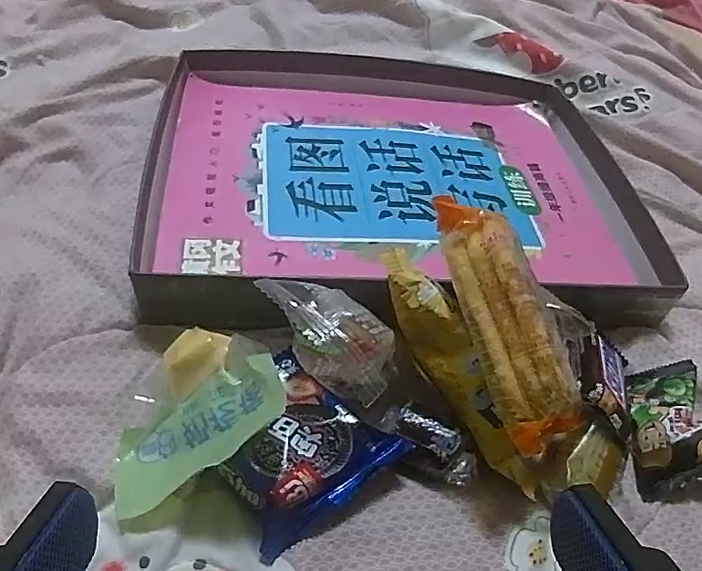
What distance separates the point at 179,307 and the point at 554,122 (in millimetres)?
335

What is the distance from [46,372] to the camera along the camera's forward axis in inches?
8.54

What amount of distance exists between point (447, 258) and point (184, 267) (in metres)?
0.13

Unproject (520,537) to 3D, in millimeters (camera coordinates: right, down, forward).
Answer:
(72, 104, 210)

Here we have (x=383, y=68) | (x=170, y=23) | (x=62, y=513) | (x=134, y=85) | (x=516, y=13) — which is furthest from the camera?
(x=516, y=13)

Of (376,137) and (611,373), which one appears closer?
(611,373)

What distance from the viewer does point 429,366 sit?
224mm

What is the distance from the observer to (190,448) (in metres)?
0.19

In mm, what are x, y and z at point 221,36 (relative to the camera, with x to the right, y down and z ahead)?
(-108, -216, 444)

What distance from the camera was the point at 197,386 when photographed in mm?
207

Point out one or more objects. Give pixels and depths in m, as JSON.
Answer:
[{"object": "blue title panel", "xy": [397, 180], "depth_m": 0.347}, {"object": "pale green plastic wrapper", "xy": [196, 435], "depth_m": 0.197}]

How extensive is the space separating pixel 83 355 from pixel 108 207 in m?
0.10

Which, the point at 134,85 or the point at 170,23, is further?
the point at 170,23

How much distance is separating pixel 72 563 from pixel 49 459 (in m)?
0.13

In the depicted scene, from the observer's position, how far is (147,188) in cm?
27.4

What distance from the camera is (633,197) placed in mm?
343

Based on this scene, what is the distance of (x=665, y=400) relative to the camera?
24.6 cm

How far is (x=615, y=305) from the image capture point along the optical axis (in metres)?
0.28
